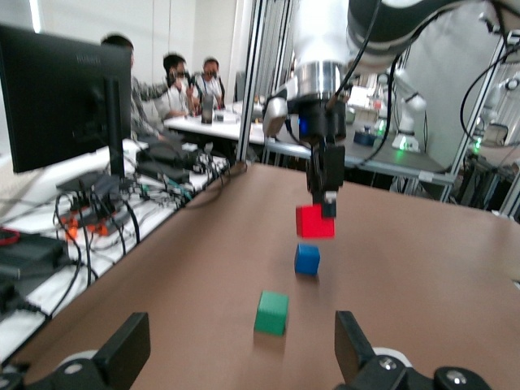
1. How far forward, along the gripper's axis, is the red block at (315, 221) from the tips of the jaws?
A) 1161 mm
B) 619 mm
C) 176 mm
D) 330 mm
D
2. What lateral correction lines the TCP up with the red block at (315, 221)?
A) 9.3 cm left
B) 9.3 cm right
B
